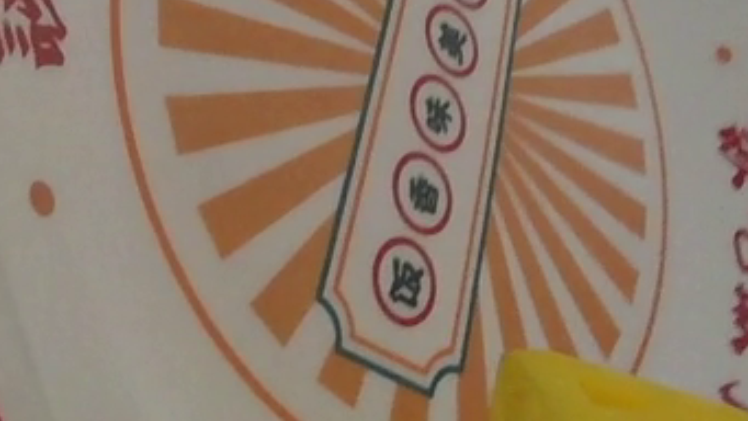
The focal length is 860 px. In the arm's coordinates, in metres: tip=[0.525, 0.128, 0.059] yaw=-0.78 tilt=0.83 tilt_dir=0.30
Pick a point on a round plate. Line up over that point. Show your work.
Round plate: pixel (426, 40)
Going straight down, the gripper lands at: (166, 370)
Offset right in the picture ~ 0.055 m
Offset up in the picture ~ 0.059 m
Picture right, in the arm's axes = (cos(yaw), sin(yaw)) = (cos(-0.78), sin(-0.78)) = (0.711, -0.703)
Picture up, in the arm's axes = (-sin(yaw), cos(yaw)) = (0.703, 0.711)
Move = offset right * picture right + offset up * picture up = 0.055 * (0.711, -0.703) + 0.059 * (0.703, 0.711) = (0.081, 0.003) m
Goal = tip + move = (0.525, 0.128) + (0.081, 0.003) = (0.606, 0.131) m
Distance to move = sqrt(0.081**2 + 0.003**2) = 0.081 m
Already lined up (within 0.02 m)? 0.081 >= 0.02, so no
